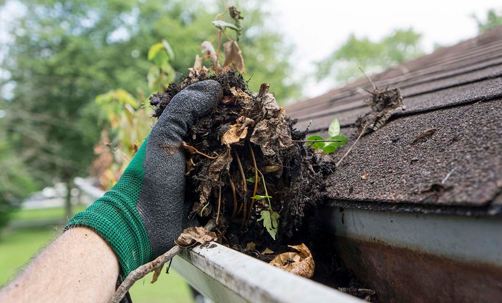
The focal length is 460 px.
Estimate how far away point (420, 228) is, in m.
0.309
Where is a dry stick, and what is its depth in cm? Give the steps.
Position in the image: (255, 181)
Edge pixels: (248, 220), (250, 143)
Apparent span = sqrt((250 - 248)**2 + (220 - 143)**2) = 77 px
Actual span ~ 6.8 cm
Depth = focal length * actual span / apparent span = 460 * 6.8 / 77 = 40.6 cm
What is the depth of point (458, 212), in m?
0.278
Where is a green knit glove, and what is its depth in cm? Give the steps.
Position in the image: (152, 186)
Edge pixels: (117, 257), (205, 80)
Apparent span = sqrt((205 - 117)**2 + (257 - 80)**2) = 198 px
Actual span ~ 17.5 cm
Depth = focal length * actual span / apparent span = 460 * 17.5 / 198 = 40.7 cm
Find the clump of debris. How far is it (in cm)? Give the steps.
Position in the image: (249, 165)
Edge pixels: (194, 73), (291, 237)
Apparent span = sqrt((291 - 194)**2 + (237 - 73)**2) = 191 px
Actual span ~ 17.3 cm
Depth = focal length * actual span / apparent span = 460 * 17.3 / 191 = 41.7 cm
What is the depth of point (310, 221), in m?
0.406
